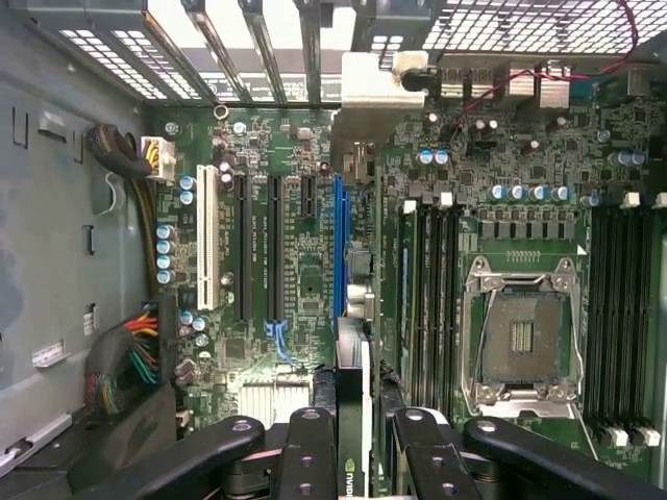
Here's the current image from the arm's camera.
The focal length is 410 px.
**Question:** does the open CPU socket near (521, 339) sit closer to the lens than the gpu near (352, 385) does
Yes or no?
**Answer:** no

**Question:** does the motherboard near (302, 271) sit closer to the lens than the spot at (541, 469) does
Yes or no?
**Answer:** no

**Question:** does the spot at (285, 117) sit closer to the lens than the spot at (330, 461) does
Yes or no?
**Answer:** no

**Question:** does the spot at (142, 343) sit closer to the lens than the spot at (73, 240) does
Yes or no?
**Answer:** no

**Question:** does the spot at (180, 147) sit closer to the lens than the spot at (494, 428) does
Yes or no?
**Answer:** no

**Question:** Could you tell me how far apart the spot at (142, 343) and the motherboard near (302, 271) really are? Measure in centimeters. Reply in plain English.
**Answer:** The 3D distance between the spot at (142, 343) and the motherboard near (302, 271) comes to 10 cm.

